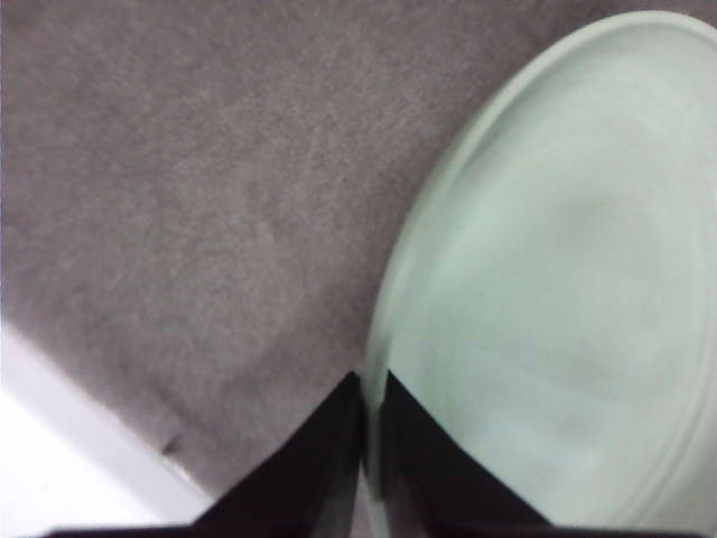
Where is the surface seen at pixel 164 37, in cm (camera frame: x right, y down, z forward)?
(-7.6, -8.6, 19.1)

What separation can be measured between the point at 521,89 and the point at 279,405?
0.148 m

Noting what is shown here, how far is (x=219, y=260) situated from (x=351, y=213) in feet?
0.182

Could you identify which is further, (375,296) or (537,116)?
(375,296)

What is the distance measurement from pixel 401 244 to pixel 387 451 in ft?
0.174

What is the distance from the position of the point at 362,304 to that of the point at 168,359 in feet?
0.259

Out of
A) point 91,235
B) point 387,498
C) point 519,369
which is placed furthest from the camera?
point 91,235

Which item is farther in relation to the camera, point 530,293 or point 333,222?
point 333,222

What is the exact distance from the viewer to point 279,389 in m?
0.207

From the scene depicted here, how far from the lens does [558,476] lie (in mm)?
173

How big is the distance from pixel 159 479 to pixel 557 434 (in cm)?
15.1

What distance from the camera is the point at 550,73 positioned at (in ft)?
0.453

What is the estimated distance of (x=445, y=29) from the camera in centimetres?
20.8

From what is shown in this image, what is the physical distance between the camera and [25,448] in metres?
0.190

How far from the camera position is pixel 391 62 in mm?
204

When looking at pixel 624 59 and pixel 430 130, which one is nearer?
pixel 624 59

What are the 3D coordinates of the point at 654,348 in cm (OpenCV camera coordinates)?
(10.3, 2.9, 18.4)

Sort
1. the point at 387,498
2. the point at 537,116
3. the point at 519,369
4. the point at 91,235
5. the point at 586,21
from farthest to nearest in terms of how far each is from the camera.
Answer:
the point at 586,21 > the point at 91,235 > the point at 519,369 > the point at 537,116 > the point at 387,498

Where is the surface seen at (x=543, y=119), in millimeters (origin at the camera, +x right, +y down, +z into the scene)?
(50, -42, 144)

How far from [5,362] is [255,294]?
0.093m

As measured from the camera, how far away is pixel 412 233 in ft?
0.429

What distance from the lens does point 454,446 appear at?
0.082 metres

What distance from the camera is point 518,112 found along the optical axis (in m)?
0.141
